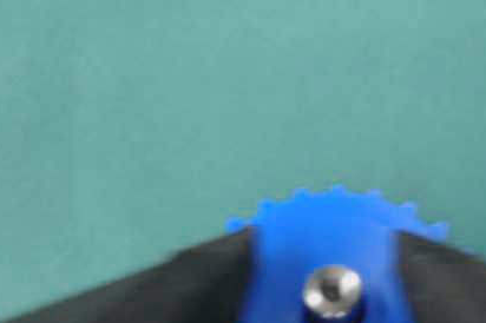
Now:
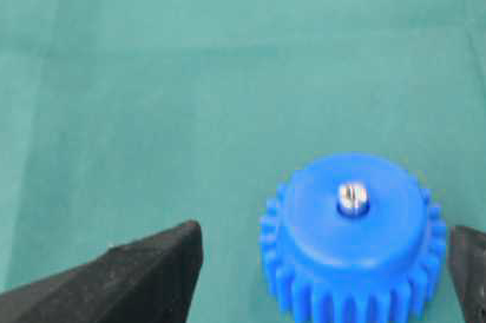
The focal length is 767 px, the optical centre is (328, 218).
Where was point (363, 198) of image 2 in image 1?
[354, 297]
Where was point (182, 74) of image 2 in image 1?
[62, 22]
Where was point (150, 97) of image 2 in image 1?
[9, 62]
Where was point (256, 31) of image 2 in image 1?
out of view
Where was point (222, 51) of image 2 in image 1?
out of view
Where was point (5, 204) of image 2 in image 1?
out of view
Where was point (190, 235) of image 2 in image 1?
on the gripper
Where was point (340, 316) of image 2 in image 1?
out of view
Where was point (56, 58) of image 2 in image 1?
out of view
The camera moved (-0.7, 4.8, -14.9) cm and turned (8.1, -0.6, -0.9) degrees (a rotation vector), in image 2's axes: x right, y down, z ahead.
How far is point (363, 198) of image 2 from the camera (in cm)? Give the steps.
In image 1: (354, 297)
Lens distortion: small
With the camera's turn undone = (354, 297) rotated by (-8.1, 0.6, 0.9) degrees = (361, 409)
Shift in y = 409 − 198 = 211 px
Pixels from centre = 409 − 218 = 191 px
Depth = (focal length × move down − pixels from centre × move ahead) ÷ shift = (767 × 4.8 − 191 × (-14.9)) ÷ 211 = (3681.6 − (-2845.9)) ÷ 211 = 6527.5 ÷ 211 = 30.9 cm
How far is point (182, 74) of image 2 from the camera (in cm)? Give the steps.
In image 1: (62, 22)
Lens distortion: small
With the camera's turn undone = (62, 22) rotated by (-8.1, 0.6, 0.9) degrees = (80, 131)
Shift in x = 80 − 182 = -102 px
Pixels from centre = 80 − 328 = -248 px
Depth = (focal length × move right − pixels from centre × move ahead) ÷ shift = (767 × (-0.7) − (-248) × (-14.9)) ÷ (-102) = (-536.9 − 3695.2) ÷ (-102) = -4232.1 ÷ (-102) = 41.5 cm
